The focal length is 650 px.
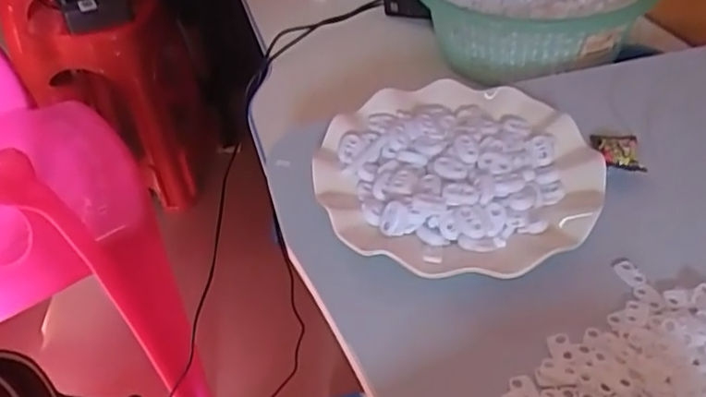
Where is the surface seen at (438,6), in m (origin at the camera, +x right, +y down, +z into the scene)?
(0.085, -0.192, 0.644)

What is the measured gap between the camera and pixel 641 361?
325mm

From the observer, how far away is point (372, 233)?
383 mm

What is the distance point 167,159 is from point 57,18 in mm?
420

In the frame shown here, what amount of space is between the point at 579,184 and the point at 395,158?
0.384 feet

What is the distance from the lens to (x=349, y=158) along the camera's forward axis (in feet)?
1.411

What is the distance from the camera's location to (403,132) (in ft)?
1.448

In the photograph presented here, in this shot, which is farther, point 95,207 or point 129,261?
point 95,207

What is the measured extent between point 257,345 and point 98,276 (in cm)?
98.1

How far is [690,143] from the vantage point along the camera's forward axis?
1.546ft

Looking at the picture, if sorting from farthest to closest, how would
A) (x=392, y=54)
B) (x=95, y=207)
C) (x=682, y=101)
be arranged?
(x=95, y=207)
(x=392, y=54)
(x=682, y=101)

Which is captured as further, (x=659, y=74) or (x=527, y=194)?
(x=659, y=74)

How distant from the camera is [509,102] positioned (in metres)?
0.470

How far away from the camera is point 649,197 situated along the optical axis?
0.439m

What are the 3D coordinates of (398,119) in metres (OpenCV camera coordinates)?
(0.032, -0.056, 0.456)

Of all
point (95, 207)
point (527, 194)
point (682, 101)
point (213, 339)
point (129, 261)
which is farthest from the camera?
point (213, 339)

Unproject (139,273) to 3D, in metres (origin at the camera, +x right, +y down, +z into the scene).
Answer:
(-0.319, 0.112, 0.965)

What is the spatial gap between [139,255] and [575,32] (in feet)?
2.248

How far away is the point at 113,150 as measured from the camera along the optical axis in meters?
1.120

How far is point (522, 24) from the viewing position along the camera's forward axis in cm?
55.6

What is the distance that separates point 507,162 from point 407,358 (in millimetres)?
139

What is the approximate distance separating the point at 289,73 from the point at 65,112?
542 mm

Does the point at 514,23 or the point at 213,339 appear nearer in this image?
the point at 514,23
